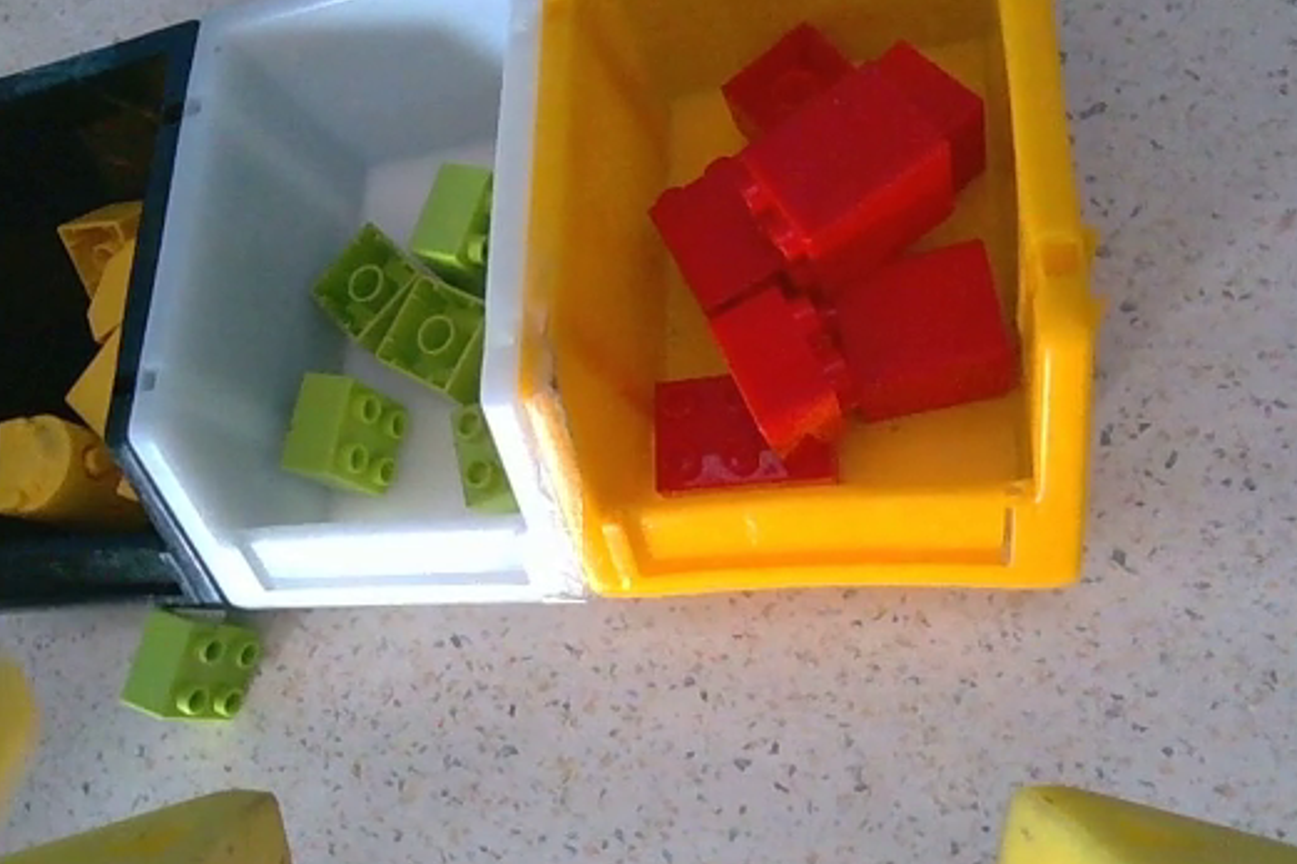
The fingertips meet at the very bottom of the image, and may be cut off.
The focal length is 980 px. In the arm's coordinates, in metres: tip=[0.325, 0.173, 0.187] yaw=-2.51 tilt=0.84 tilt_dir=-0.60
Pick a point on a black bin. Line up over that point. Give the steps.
Black bin: at (1, 245)
Going straight down, the gripper lands at: (878, 813)
Gap right in the picture ≈ -0.290 m
Gap up in the picture ≈ 0.198 m
Picture right, in the arm's axes = (cos(yaw), sin(yaw)) = (cos(-2.51), sin(-2.51)) = (-0.807, -0.590)
Picture up, in the arm's axes = (-sin(yaw), cos(yaw)) = (0.590, -0.807)
Move = gap right × picture right + gap up × picture up = -0.290 × (-0.807, -0.590) + 0.198 × (0.590, -0.807) = (0.351, 0.011) m
New position = tip + move = (0.325, 0.173) + (0.351, 0.011) = (0.676, 0.184) m
Distance to move = √(0.351² + 0.011²) = 0.351 m
Lined up before the move (within 0.02 m)? 0.351 ≥ 0.02, so no
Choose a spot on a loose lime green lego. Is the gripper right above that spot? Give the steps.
Loose lime green lego: at (192, 666)
Going straight down, the gripper lands at: (878, 813)
Gap right in the picture ≈ -0.204 m
Gap up in the picture ≈ 0.044 m
Picture right, in the arm's axes = (cos(yaw), sin(yaw)) = (cos(-2.51), sin(-2.51)) = (-0.807, -0.590)
Picture up, in the arm's axes = (-sin(yaw), cos(yaw)) = (0.590, -0.807)
Move = gap right × picture right + gap up × picture up = -0.204 × (-0.807, -0.590) + 0.044 × (0.590, -0.807) = (0.191, 0.085) m
New position = tip + move = (0.325, 0.173) + (0.191, 0.085) = (0.516, 0.258) m
Distance to move = √(0.191² + 0.085²) = 0.209 m
Lined up (within 0.02 m)? 0.209 ≥ 0.02, so no
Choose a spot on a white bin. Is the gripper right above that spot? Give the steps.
White bin: at (324, 120)
Going straight down, the gripper lands at: (878, 813)
Gap right in the picture ≈ -0.162 m
Gap up in the picture ≈ 0.227 m
Picture right, in the arm's axes = (cos(yaw), sin(yaw)) = (cos(-2.51), sin(-2.51)) = (-0.807, -0.590)
Picture up, in the arm's axes = (-sin(yaw), cos(yaw)) = (0.590, -0.807)
Move = gap right × picture right + gap up × picture up = -0.162 × (-0.807, -0.590) + 0.227 × (0.590, -0.807) = (0.265, -0.088) m
New position = tip + move = (0.325, 0.173) + (0.265, -0.088) = (0.590, 0.085) m
Distance to move = √(0.265² + (-0.088)²) = 0.279 m
Lined up (within 0.02 m)? 0.279 ≥ 0.02, so no
